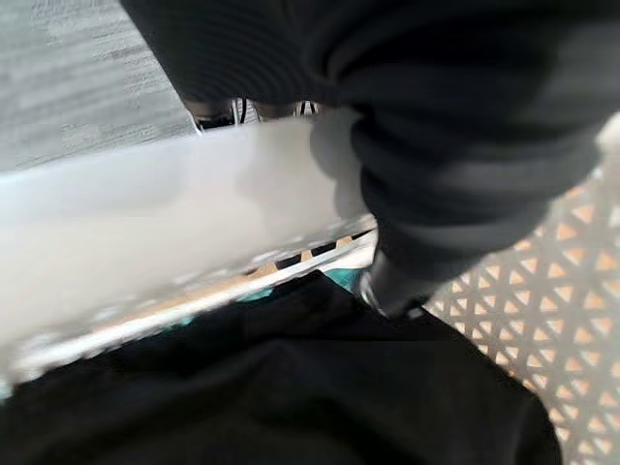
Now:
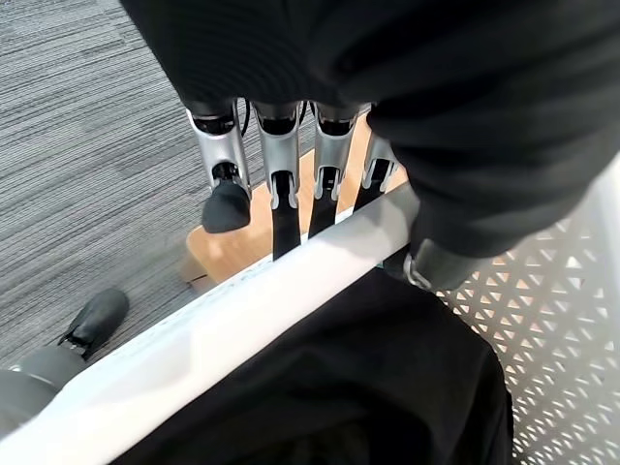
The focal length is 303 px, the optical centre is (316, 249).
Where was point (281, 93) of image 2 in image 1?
on the gripper
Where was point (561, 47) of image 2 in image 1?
on the gripper
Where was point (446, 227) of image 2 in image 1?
on the gripper
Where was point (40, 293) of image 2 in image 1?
hidden
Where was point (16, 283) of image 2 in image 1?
hidden
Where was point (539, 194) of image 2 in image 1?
on the gripper
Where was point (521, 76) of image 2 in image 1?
on the gripper
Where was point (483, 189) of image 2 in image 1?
on the gripper
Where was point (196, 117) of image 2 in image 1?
on the gripper
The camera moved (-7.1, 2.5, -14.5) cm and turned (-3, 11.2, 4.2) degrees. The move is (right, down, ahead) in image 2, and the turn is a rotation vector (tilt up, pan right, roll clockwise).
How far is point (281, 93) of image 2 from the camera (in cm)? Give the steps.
Match in image 1: it moves with the camera, so can't triangulate
Depth ~ 7.5 cm
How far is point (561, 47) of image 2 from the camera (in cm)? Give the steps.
Match in image 1: it moves with the camera, so can't triangulate
Depth ~ 4.2 cm
